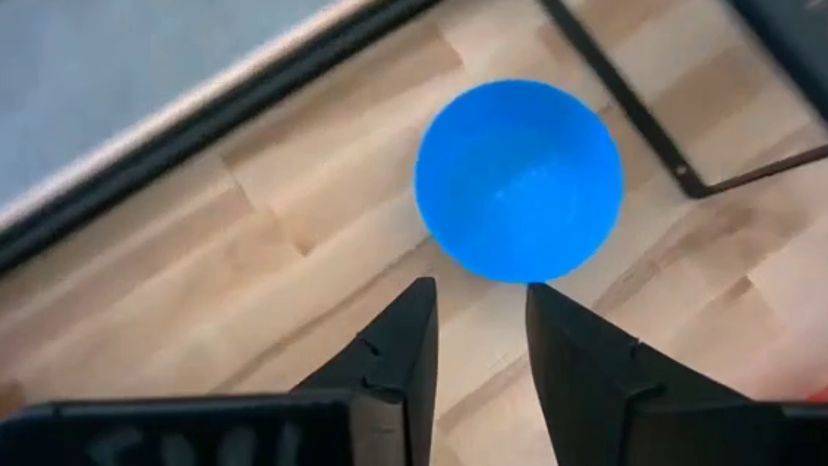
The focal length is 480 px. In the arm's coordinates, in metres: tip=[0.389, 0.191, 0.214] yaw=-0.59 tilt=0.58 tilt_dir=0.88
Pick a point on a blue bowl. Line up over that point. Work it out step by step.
Blue bowl: at (519, 185)
Going straight down, the gripper lands at: (441, 319)
Error right in the picture ≈ 0.051 m
Error up in the picture ≈ 0.087 m
Picture right, in the arm's axes = (cos(yaw), sin(yaw)) = (cos(-0.59), sin(-0.59)) = (0.831, -0.556)
Picture up, in the arm's axes = (-sin(yaw), cos(yaw)) = (0.556, 0.831)
Move = error right × picture right + error up × picture up = 0.051 × (0.831, -0.556) + 0.087 × (0.556, 0.831) = (0.091, 0.044) m
New position = tip + move = (0.389, 0.191) + (0.091, 0.044) = (0.480, 0.235) m
Length of the move = √(0.091² + 0.044²) = 0.101 m
Lined up before moving (within 0.02 m)? 0.101 ≥ 0.02, so no
